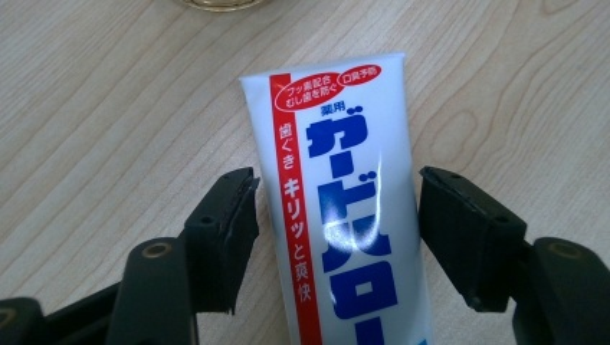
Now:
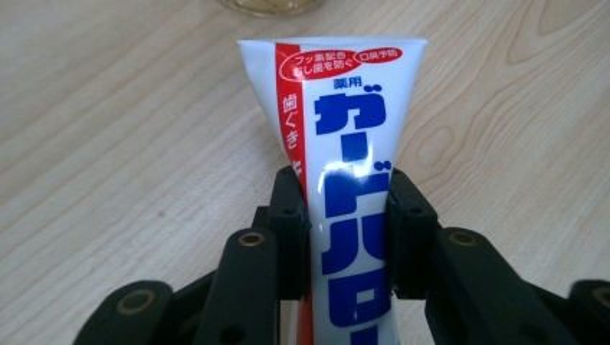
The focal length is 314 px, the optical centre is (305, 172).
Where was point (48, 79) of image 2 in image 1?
[10, 122]
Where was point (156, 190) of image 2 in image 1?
[133, 229]
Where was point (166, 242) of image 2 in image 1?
hidden
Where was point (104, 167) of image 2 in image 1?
[77, 210]
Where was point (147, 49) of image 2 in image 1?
[106, 72]
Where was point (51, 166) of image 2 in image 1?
[24, 215]
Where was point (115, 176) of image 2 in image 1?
[90, 218]
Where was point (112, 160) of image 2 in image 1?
[85, 201]
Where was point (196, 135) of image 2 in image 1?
[169, 162]
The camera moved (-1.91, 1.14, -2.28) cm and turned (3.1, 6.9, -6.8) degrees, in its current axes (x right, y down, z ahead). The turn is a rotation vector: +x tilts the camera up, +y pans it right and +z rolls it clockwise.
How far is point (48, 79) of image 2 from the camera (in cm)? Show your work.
Same point in image 1: (10, 122)
Lens distortion: small
With the camera's turn undone = (10, 122) rotated by (-3.1, -6.9, 6.8) degrees = (-58, 93)
Disparity in x = -58 − 48 = -106 px
Pixels from centre = -58 − 305 = -363 px
Depth = (focal length × move right − pixels from centre × move ahead) ÷ disparity = (314 × (-1.91) − (-363) × (-2.28)) ÷ (-106) = (-599.74 − 827.64) ÷ (-106) = -1427.38 ÷ (-106) = 13.5 cm
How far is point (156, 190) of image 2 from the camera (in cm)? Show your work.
Same point in image 1: (133, 229)
Lens distortion: small
With the camera's turn undone = (133, 229) rotated by (-3.1, -6.9, 6.8) degrees = (71, 227)
Disparity in x = 71 − 156 = -85 px
Pixels from centre = 71 − 305 = -234 px
Depth = (focal length × move right − pixels from centre × move ahead) ÷ disparity = (314 × (-1.91) − (-234) × (-2.28)) ÷ (-85) = (-599.74 − 533.52) ÷ (-85) = -1133.26 ÷ (-85) = 13.3 cm
